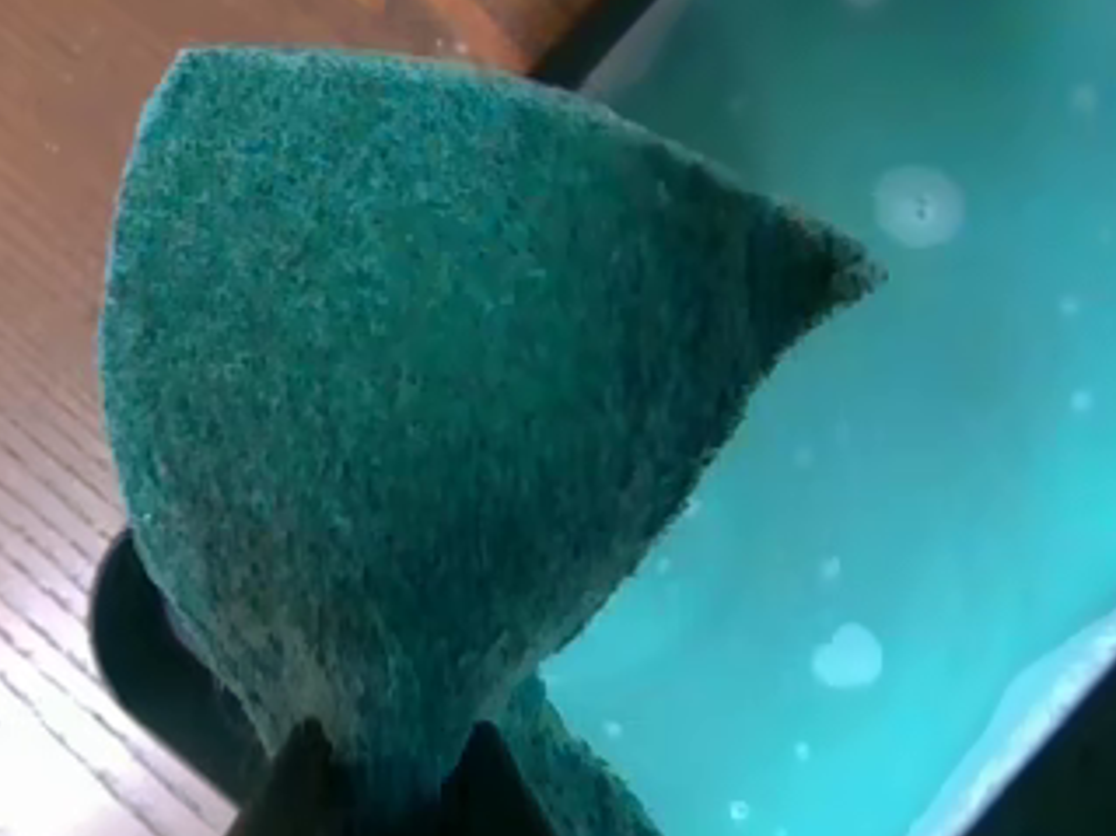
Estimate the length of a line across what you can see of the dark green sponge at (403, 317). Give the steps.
True size: about 5.3 cm
Opposite edges: (170, 600), (582, 100)
Size in pixels = sqrt((582 - 170)^2 + (600 - 100)^2) = 648 px
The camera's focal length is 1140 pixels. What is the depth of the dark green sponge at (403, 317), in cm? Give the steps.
Distance from the camera = focal length * true size / size in pixels = 1140 * 5.3 / 648 = 9.3 cm
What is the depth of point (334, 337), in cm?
8.8
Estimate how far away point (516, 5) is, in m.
0.25
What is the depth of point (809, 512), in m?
0.25
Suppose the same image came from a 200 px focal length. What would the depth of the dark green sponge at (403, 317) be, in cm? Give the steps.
Distance from the camera = focal length * true size / size in pixels = 200 * 5.3 / 648 = 1.6 cm
